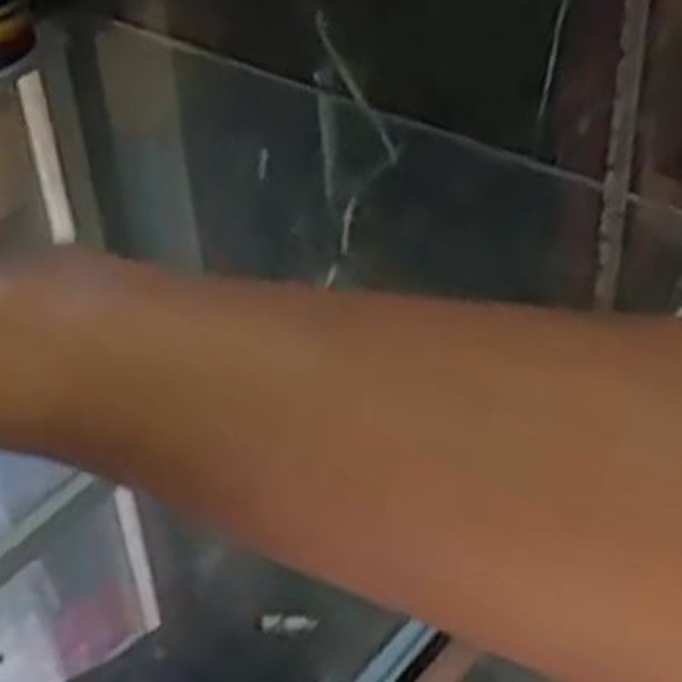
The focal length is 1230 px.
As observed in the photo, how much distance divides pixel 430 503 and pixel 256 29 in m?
0.583

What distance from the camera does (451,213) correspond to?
2.801ft

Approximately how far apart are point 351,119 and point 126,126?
153 millimetres

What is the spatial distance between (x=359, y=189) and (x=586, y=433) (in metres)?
0.599

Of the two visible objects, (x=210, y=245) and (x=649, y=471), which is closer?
(x=649, y=471)

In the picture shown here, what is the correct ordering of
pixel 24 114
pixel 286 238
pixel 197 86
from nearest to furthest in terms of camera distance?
pixel 24 114 < pixel 197 86 < pixel 286 238

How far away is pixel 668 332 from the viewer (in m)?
0.253

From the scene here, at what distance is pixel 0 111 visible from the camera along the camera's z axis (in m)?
0.688

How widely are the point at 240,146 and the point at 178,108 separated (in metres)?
0.048

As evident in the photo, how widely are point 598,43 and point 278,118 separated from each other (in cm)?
66.1

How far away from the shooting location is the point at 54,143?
703 millimetres

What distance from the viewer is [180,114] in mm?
790

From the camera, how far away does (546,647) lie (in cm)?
25.0

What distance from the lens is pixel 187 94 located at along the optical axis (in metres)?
0.776

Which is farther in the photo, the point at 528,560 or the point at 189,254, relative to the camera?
the point at 189,254

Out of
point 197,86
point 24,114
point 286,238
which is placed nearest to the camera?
point 24,114

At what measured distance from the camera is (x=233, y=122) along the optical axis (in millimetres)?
785

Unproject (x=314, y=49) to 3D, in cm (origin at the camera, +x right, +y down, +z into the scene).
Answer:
(-1.6, -18.7, 78.1)

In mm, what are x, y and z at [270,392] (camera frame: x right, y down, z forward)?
(-14, 10, 240)

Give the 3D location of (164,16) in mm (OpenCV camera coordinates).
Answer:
(-113, -207, 766)

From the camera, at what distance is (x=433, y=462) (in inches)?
9.49

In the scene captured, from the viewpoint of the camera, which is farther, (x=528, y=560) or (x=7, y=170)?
(x=7, y=170)

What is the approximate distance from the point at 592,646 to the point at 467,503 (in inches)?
1.39
